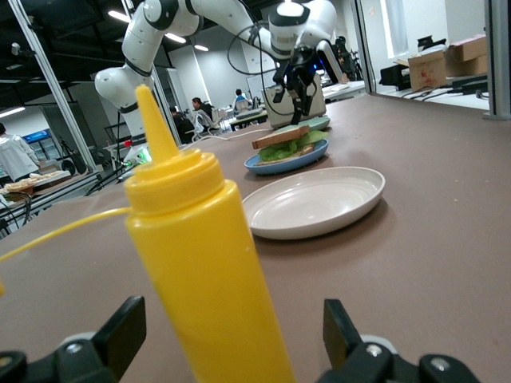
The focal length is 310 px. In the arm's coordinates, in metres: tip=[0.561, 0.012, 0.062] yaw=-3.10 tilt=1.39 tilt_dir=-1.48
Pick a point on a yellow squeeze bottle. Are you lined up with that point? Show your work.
Yellow squeeze bottle: at (200, 263)
Spot straight below the gripper: (237, 305)
Gap right in the image ≈ -0.003 m
Gap up in the image ≈ -0.022 m, ignoring height (the point only appears above the landing spot because of the viewpoint)
Image right, in the arm's axes = (cos(yaw), sin(yaw)) = (cos(-3.10), sin(-3.10)) = (-0.999, -0.042)
Image up, in the arm's axes = (-sin(yaw), cos(yaw)) = (0.042, -0.999)
Move = gap right × image right + gap up × image up = -0.003 × (-0.999, -0.042) + (-0.022) × (0.042, -0.999) = (0.002, 0.022) m
Goal = tip + move = (0.561, 0.012) + (0.002, 0.022) = (0.563, 0.034) m
Length of the move = √(0.002² + 0.022²) = 0.022 m
Lined up (within 0.02 m)? 0.022 ≥ 0.02, so no
